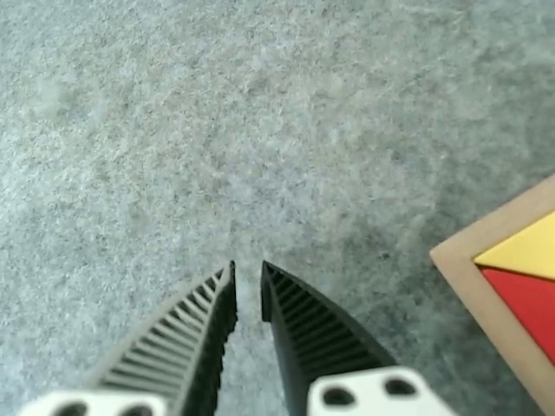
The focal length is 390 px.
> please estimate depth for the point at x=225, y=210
167 millimeters.
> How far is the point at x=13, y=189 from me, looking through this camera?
198 millimeters.
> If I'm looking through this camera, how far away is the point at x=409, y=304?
141 millimeters.
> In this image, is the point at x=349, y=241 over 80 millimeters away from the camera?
Yes.
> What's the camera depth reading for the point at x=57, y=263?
184 millimeters.
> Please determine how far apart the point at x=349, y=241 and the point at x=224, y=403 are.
79 millimeters.
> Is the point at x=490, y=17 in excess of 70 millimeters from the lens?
Yes.
